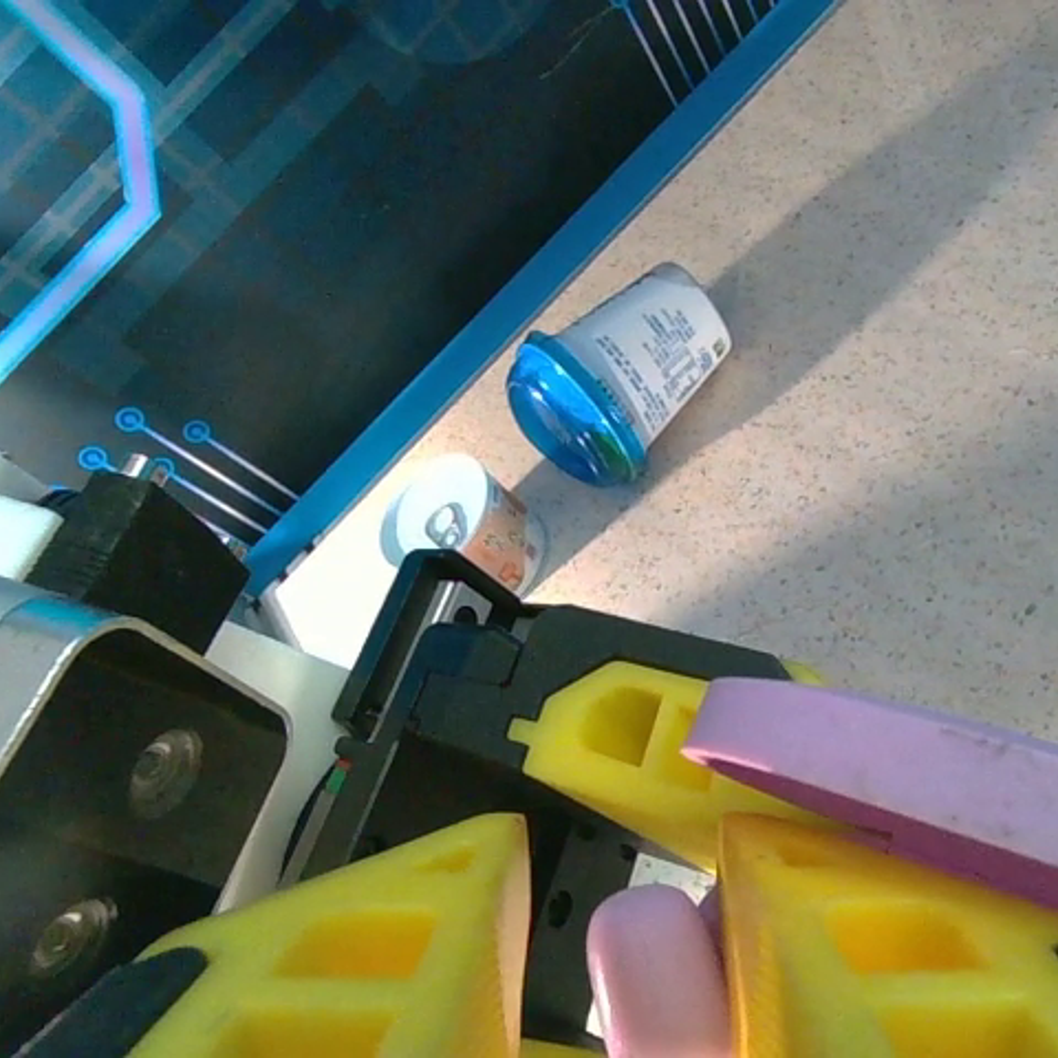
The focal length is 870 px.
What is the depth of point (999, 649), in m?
0.36
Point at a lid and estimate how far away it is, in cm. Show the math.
Location: (567, 413)
Endpoints: (517, 361), (629, 479)
Span in the image = sqrt((629 - 517)**2 + (479 - 361)**2) = 163 px
Physical span ~ 8.8 cm
Distance = focal length * physical span / span in the image = 870 * 8.8 / 163 = 47.0 cm
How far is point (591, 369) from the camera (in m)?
0.45
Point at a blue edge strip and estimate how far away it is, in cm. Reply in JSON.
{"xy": [316, 512], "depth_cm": 65.4}
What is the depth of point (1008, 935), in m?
0.06
